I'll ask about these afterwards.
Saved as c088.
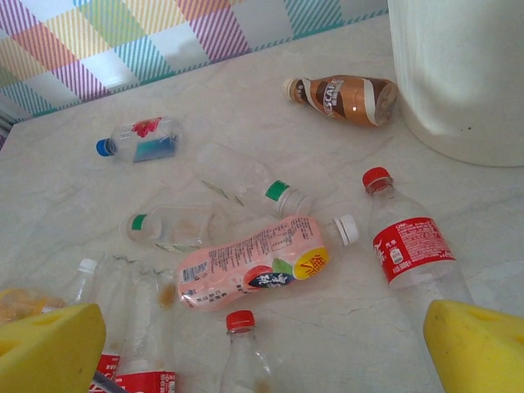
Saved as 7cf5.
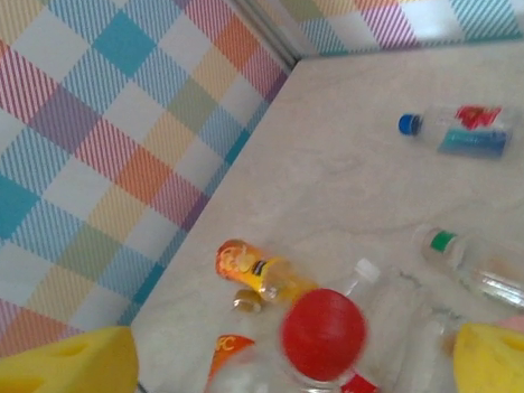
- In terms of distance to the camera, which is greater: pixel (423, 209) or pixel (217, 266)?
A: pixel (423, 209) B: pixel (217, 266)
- B
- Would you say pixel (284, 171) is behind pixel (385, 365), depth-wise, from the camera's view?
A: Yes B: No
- A
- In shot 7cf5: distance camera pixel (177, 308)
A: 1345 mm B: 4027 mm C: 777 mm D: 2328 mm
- C
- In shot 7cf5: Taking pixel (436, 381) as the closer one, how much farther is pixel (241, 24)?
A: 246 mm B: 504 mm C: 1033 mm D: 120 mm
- B
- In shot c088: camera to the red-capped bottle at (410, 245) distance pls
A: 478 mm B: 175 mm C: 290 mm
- C
